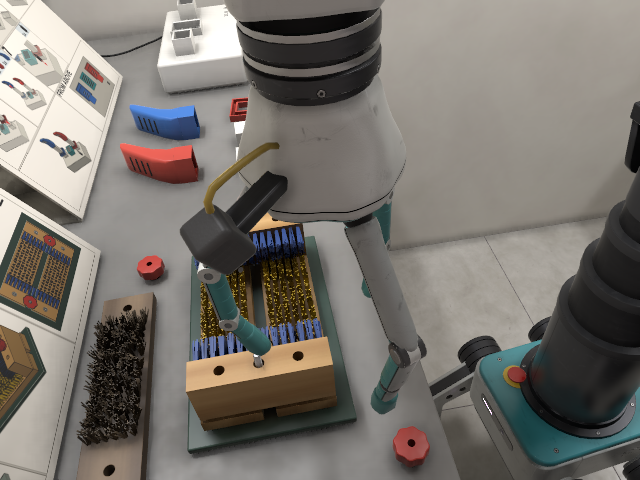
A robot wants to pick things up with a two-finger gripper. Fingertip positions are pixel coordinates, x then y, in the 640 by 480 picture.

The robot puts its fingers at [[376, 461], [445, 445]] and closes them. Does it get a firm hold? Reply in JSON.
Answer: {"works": true}

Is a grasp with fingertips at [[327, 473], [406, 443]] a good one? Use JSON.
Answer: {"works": false, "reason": "finger_hits_object"}

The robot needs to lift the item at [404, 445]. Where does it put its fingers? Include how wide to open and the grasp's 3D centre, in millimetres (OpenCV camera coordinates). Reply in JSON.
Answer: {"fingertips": [[380, 444], [441, 458]], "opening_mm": 52, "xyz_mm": [76, 178, 428]}

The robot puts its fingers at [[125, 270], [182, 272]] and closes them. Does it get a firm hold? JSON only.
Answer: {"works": true}

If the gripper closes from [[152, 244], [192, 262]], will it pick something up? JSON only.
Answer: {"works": false, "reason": "misses"}

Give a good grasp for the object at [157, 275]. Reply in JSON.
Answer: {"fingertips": [[131, 281], [173, 263]]}

